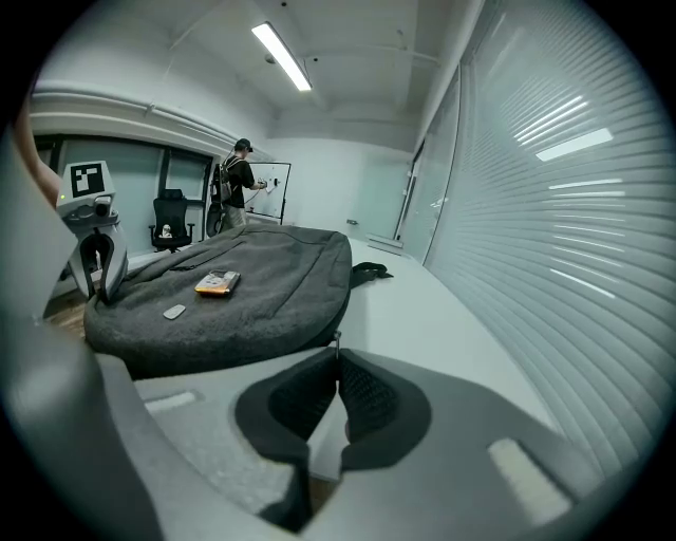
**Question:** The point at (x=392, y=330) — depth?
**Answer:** 0.7 ft

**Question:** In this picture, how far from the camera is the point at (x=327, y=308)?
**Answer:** 0.5 ft

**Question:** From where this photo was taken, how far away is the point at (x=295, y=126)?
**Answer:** 8.9 ft

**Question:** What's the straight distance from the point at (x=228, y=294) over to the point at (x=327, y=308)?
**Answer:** 0.4 ft

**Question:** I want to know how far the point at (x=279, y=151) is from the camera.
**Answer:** 9.6 ft

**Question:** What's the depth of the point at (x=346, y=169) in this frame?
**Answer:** 9.0 ft

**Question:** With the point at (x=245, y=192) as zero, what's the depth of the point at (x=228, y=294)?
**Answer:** -7.9 ft

